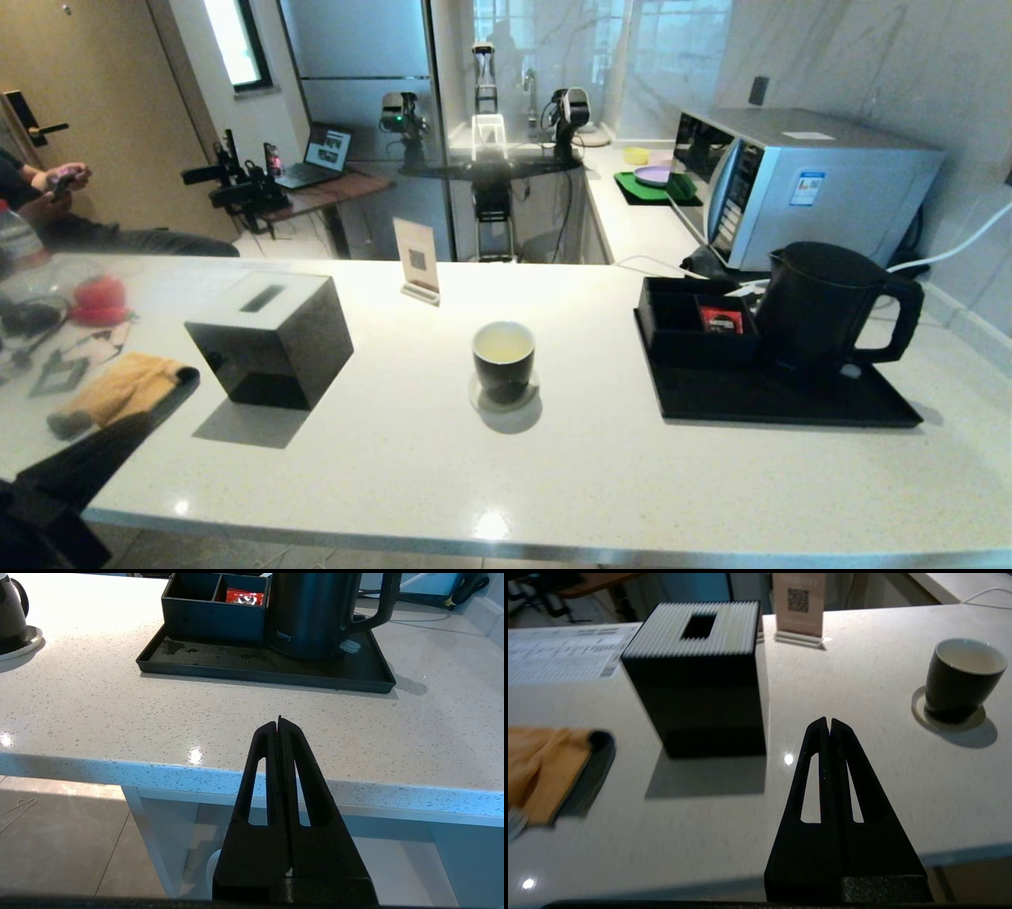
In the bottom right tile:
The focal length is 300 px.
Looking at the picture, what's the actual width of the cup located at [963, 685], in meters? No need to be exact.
Approximately 0.09 meters.

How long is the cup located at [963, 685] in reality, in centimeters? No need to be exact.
About 12 centimeters.

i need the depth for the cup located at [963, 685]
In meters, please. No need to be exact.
It's roughly 0.39 meters from the lens.

